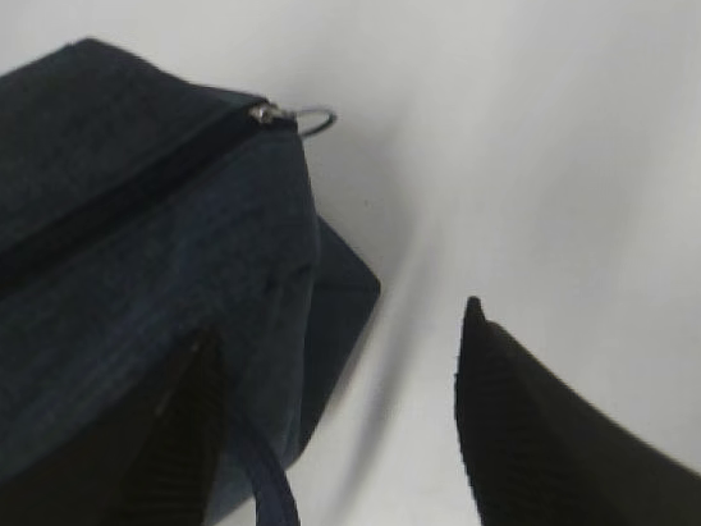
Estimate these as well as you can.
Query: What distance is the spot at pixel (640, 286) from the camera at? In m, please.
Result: approximately 0.29 metres
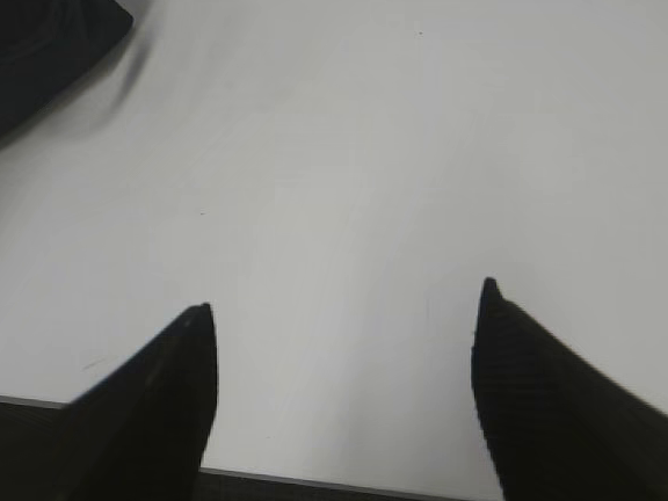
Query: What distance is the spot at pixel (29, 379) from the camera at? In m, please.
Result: approximately 0.37 metres
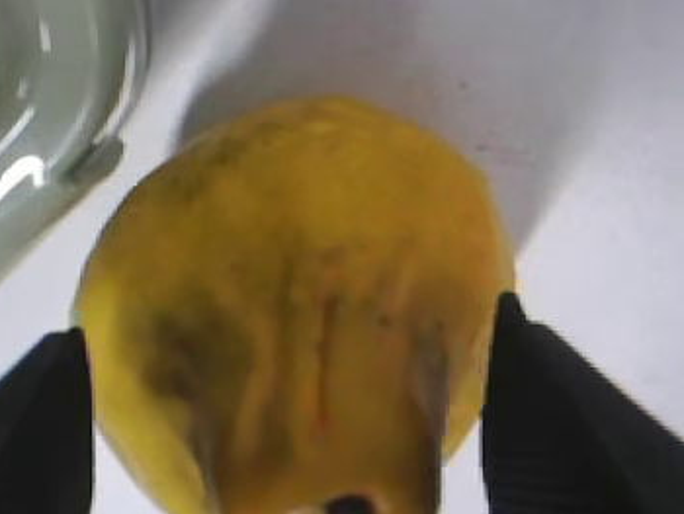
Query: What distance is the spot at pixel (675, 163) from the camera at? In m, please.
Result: approximately 0.17 metres
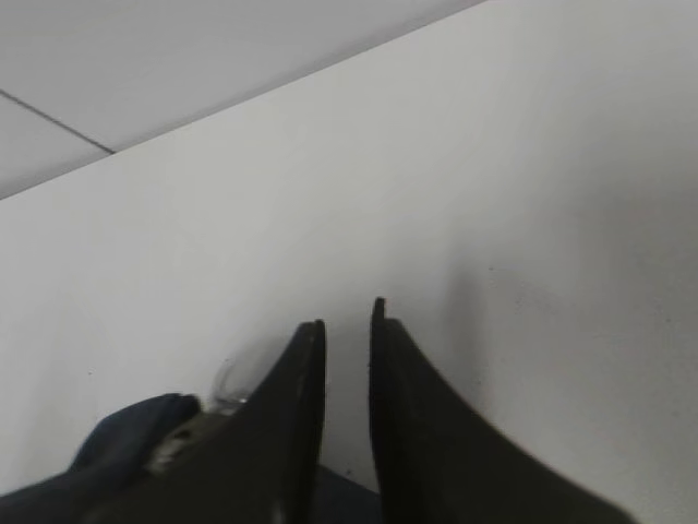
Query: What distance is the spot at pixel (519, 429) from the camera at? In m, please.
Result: approximately 0.19 metres
